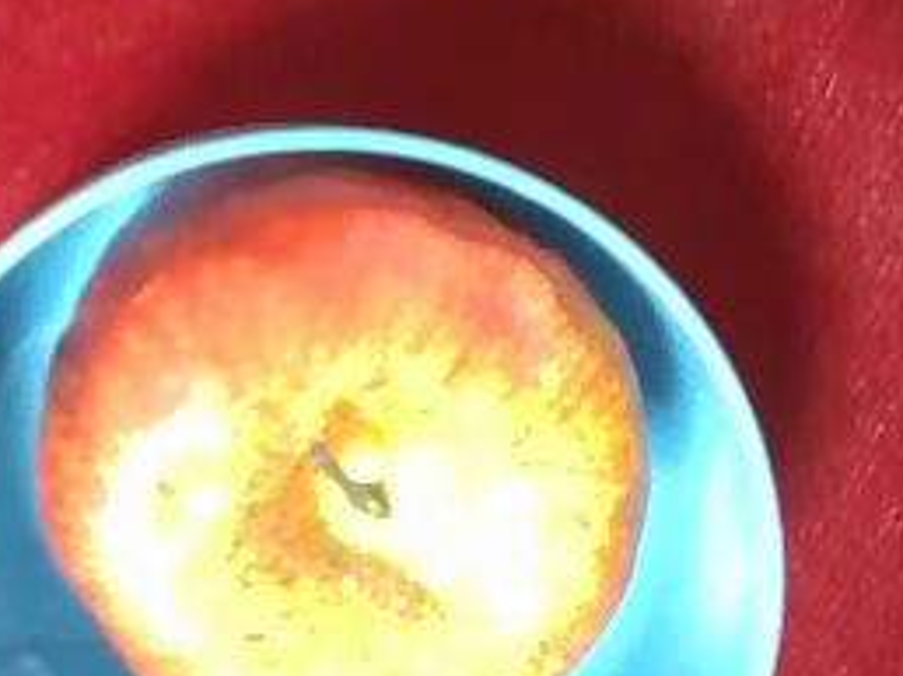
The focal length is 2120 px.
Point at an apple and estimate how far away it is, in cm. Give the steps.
Pixel: (344, 425)
Endpoints: (46, 388), (634, 545)
Apparent span = sqrt((634 - 46)^2 + (545 - 388)^2) = 609 px
True span ≈ 7.0 cm
Distance = focal length * true span / apparent span = 2120 * 7.0 / 609 = 24.4 cm
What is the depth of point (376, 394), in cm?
23.3
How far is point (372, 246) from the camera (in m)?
0.233
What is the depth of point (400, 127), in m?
0.298
